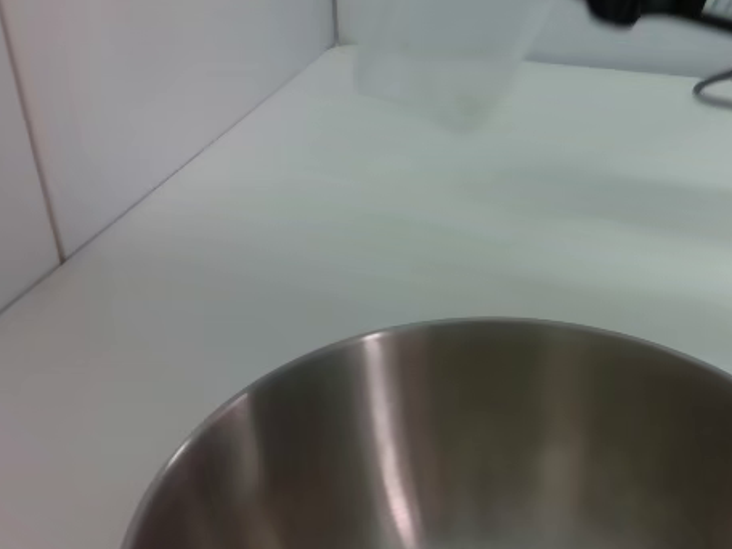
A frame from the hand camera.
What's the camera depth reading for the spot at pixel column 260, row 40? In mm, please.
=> I'd estimate 753 mm.
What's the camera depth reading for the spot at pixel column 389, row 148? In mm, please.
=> I'd estimate 701 mm.
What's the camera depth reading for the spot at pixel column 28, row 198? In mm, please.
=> I'd estimate 547 mm.
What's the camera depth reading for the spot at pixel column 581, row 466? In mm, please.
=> I'd estimate 373 mm.
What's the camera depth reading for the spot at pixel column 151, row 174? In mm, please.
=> I'd estimate 652 mm.
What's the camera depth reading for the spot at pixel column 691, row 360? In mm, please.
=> I'd estimate 345 mm.
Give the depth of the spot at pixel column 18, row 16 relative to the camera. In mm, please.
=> The camera is 510 mm from the spot at pixel column 18, row 16.
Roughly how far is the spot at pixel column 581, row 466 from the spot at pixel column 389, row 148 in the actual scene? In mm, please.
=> That's roughly 373 mm.
